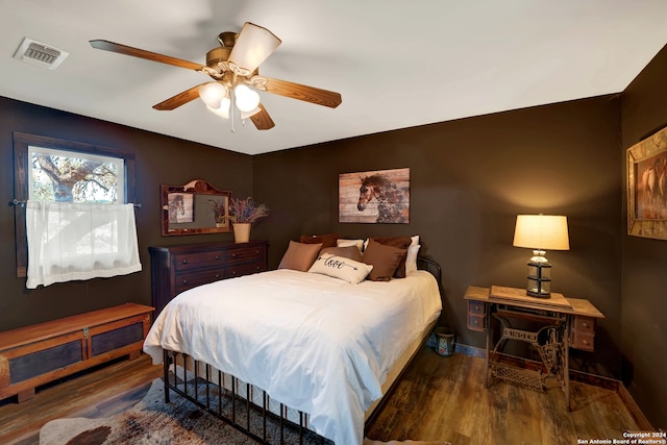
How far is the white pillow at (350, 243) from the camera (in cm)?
338.5
